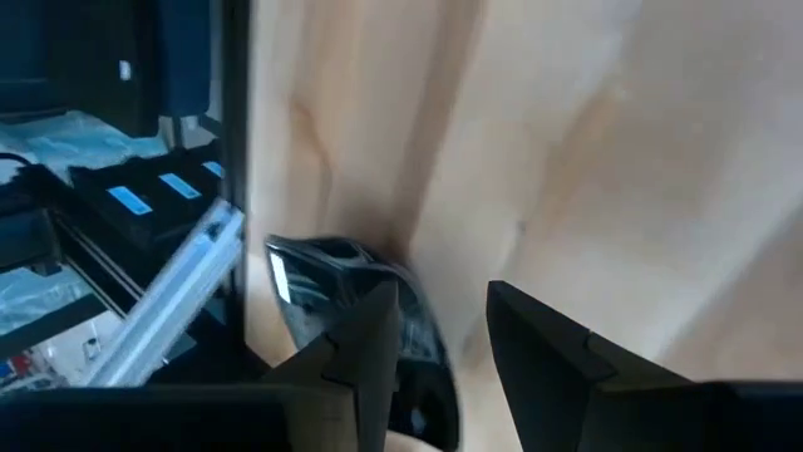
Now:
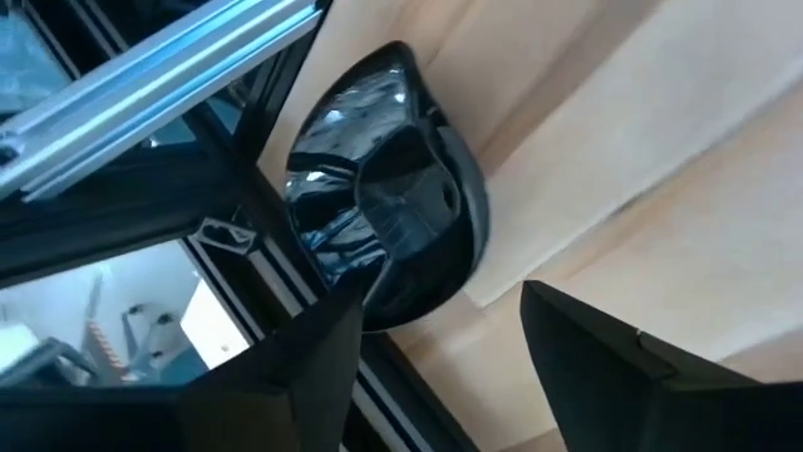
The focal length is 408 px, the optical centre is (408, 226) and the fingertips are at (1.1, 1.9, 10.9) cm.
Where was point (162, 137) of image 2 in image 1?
[173, 352]
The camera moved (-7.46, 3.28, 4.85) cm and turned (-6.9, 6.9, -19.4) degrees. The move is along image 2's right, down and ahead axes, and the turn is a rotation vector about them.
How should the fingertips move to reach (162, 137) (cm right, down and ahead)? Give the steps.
Same point in image 1: (173, 352)
Lens distortion: small
With the camera's turn undone = (173, 352) rotated by (6.9, -6.9, 19.4) degrees = (85, 211)
Parallax in x = 85 - 162 = -77 px
Pixels from centre = 85 - 408 = -323 px
Depth = (focal length * move right - pixels from centre * move ahead) / parallax = (408 * (-7.46) - (-323) * 4.85) / (-77) = (-3043.68 - (-1566.55)) / (-77) = -1477.13 / (-77) = 19.2 cm
Right of the camera: about -11.8 cm
Down from the camera: about -4.2 cm
From the fingertips = (right, down, depth) - fingertips = (-11.8, -4.2, 19.2) - (1.1, 1.9, 10.9) = (-12.9, -6.1, 8.3) cm
Between the fingers? no
